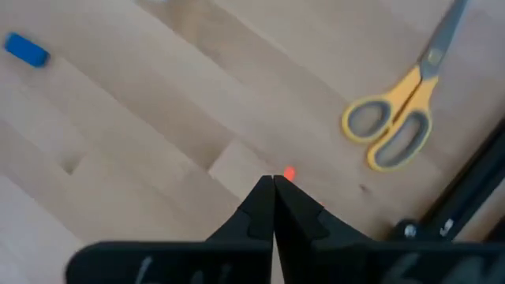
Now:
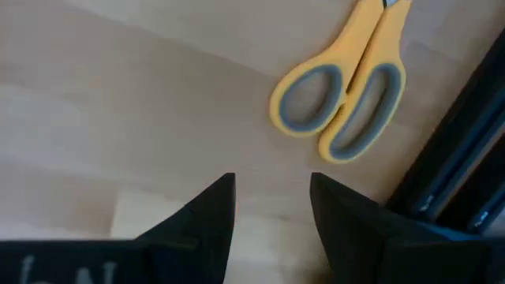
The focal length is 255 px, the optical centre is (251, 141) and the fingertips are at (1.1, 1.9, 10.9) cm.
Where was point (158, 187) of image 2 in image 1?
[256, 148]
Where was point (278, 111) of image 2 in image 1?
[347, 122]
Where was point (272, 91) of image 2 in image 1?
[345, 108]
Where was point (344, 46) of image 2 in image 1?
[394, 93]
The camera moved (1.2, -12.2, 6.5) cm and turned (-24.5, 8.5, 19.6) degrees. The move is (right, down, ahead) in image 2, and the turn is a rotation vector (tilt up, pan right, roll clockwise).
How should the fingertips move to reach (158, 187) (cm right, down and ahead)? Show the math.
In image 1: (256, 148)
Lens distortion: small
With the camera's turn undone = (256, 148) rotated by (24.5, -8.5, -19.6) degrees = (199, 39)
Shift in y = 39 − 187 = -148 px
Pixels from centre = 39 − 141 = -102 px
Depth = (focal length × move down − pixels from centre × move ahead) / shift = (255 × (-12.2) − (-102) × 6.5) / (-148) = (-3111 − (-663)) / (-148) = -2448 / (-148) = 16.5 cm
Right of the camera = (x − centre x) × depth / focal length = (158 − 251) × 16.5 / 255 = -6.0 cm
Down from the camera = (y − centre y) × depth / focal length = (187 − 141) × 16.5 / 255 = 3.0 cm
Offset = (right, down, depth) − fingertips = (-6.0, 3.0, 16.5) − (1.1, 1.9, 10.9) = (-7.1, 1.1, 5.6) cm
Is that point where the fingertips would close? no
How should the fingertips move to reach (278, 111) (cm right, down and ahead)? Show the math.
In image 1: (347, 122)
Lens distortion: small
With the camera's turn undone = (347, 122) rotated by (24.5, -8.5, -19.6) degrees = (284, -24)
Shift in y = -24 − 111 = -135 px
Pixels from centre = -24 − 141 = -165 px
Depth = (focal length × move down − pixels from centre × move ahead) / shift = (255 × (-12.2) − (-165) × 6.5) / (-135) = (-3111 − (-1072.5)) / (-135) = -2038.5 / (-135) = 15.1 cm
Right of the camera = (x − centre x) × depth / focal length = (278 − 251) × 15.1 / 255 = 1.6 cm
Down from the camera = (y − centre y) × depth / focal length = (111 − 141) × 15.1 / 255 = -1.8 cm
Offset = (right, down, depth) − fingertips = (1.6, -1.8, 15.1) − (1.1, 1.9, 10.9) = (0.5, -3.7, 4.2) cm
Is that point where the fingertips would close? no
